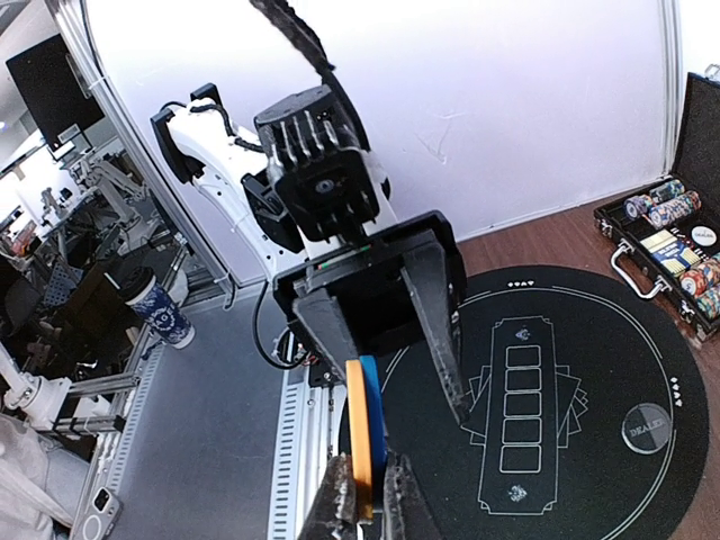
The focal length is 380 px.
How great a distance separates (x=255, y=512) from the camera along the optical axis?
42.0cm

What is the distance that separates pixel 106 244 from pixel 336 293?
3414 millimetres

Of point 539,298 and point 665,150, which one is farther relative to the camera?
point 665,150

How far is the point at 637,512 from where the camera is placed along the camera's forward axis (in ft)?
0.882

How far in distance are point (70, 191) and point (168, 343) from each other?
11.148 ft

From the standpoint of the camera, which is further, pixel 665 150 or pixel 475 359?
pixel 665 150

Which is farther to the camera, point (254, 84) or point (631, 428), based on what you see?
point (254, 84)

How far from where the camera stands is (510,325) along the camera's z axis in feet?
1.680

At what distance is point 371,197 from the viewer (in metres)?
0.155

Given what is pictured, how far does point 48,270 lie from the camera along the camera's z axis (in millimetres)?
2333

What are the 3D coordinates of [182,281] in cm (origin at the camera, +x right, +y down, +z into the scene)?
(-47.7, 3.9, 92.4)

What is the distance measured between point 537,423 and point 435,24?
0.580 metres

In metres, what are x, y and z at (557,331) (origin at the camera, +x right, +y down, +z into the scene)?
(0.264, 0.088, 0.475)

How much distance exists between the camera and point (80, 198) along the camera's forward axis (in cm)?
296.3

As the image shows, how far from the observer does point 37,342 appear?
199.7 centimetres

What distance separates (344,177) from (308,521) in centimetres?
11.3

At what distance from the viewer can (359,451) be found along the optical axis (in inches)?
3.20

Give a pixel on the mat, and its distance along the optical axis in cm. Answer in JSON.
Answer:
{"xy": [596, 339], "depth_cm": 44.0}
